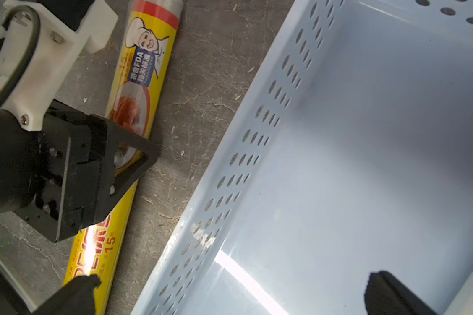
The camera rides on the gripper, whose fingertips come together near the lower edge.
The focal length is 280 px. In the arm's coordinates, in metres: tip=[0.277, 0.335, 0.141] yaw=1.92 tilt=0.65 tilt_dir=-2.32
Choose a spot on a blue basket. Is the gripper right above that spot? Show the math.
Blue basket: pixel (426, 78)
Spot straight below the gripper: (285, 226)
Error right in the picture ≈ 0.097 m
Error up in the picture ≈ 0.100 m
Picture right, in the arm's axes = (cos(yaw), sin(yaw)) = (cos(1.92), sin(1.92)) = (-0.342, 0.940)
Picture up, in the arm's axes = (-sin(yaw), cos(yaw)) = (-0.940, -0.342)
Move = error right · picture right + error up · picture up = 0.097 · (-0.342, 0.940) + 0.100 · (-0.940, -0.342) = (-0.127, 0.057) m
New position = tip + move = (0.277, 0.335) + (-0.127, 0.057) = (0.150, 0.392) m
Length of the move = √((-0.127)² + 0.057²) = 0.139 m
Lined up (within 0.02 m)? 0.139 ≥ 0.02, so no
